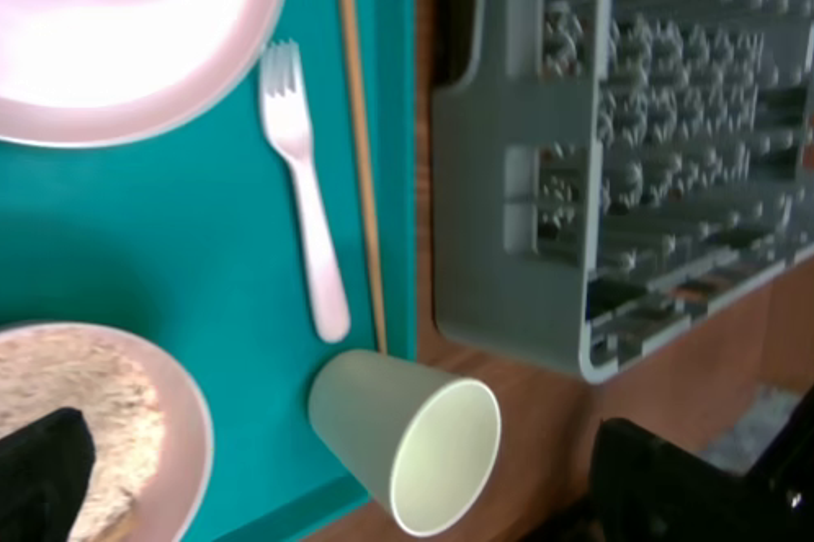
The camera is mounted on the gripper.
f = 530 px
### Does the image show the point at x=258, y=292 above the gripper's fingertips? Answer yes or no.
yes

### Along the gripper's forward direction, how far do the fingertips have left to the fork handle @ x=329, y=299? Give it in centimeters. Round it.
18

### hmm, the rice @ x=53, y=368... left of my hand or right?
left

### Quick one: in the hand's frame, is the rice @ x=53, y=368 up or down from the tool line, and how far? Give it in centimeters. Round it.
down by 6

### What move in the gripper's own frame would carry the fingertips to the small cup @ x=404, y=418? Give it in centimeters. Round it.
right by 3, down by 10, forward by 11

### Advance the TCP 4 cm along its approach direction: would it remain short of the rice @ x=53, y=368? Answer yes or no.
yes

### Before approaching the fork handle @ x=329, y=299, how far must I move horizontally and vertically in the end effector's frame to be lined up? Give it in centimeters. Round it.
left by 1, down by 8

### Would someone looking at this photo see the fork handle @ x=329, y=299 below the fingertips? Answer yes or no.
no

